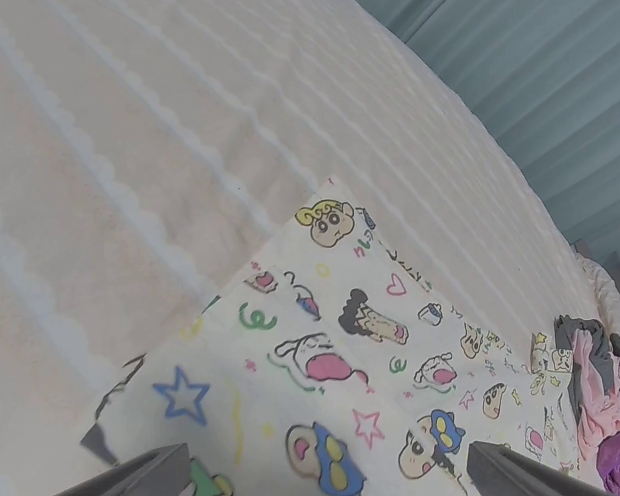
| line length the surface at (312, 482) to the surface at (75, 280) (cm) | 16.5 |
| depth separation the surface at (75, 280) to the surface at (484, 102) (cm) | 110.7 |
| depth at the surface at (312, 482) (cm) | 12.5 |
| depth at the surface at (78, 272) (cm) | 14.6 |
